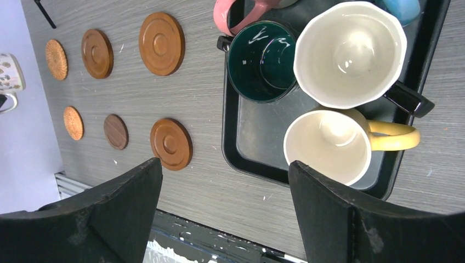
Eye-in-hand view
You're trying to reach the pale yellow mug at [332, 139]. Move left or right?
Right
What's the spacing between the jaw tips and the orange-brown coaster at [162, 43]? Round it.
36 centimeters
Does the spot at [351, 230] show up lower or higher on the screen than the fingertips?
Lower
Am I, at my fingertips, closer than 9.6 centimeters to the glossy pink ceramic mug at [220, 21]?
Nope
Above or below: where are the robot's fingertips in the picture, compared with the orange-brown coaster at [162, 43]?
Below
